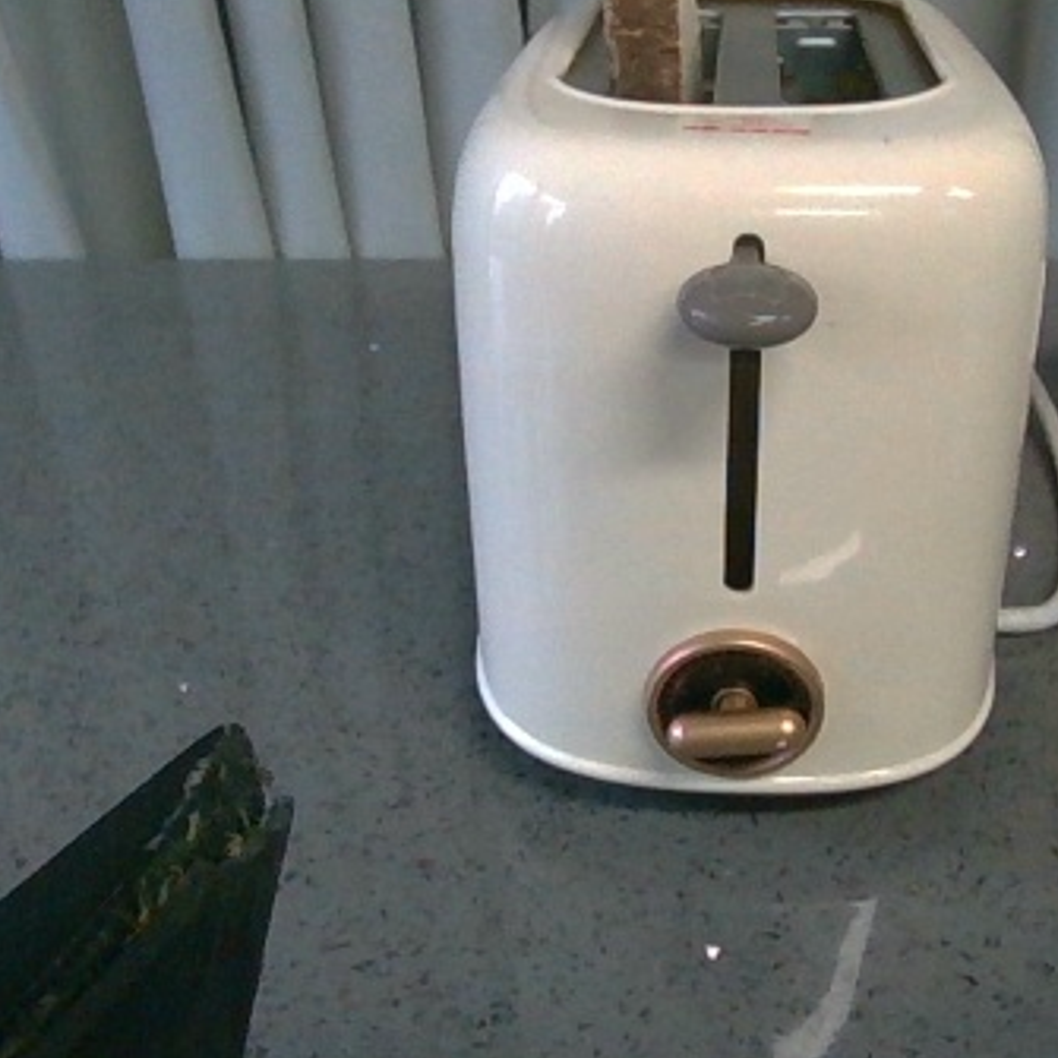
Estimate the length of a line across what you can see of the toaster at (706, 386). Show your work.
True size ≈ 11.8 cm
Edge pixels: (462, 386), (1027, 386)
Size in pixels = 1027 - 462 = 565 px
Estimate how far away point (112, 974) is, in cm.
7.4
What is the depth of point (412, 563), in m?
0.40
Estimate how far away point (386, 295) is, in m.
0.60
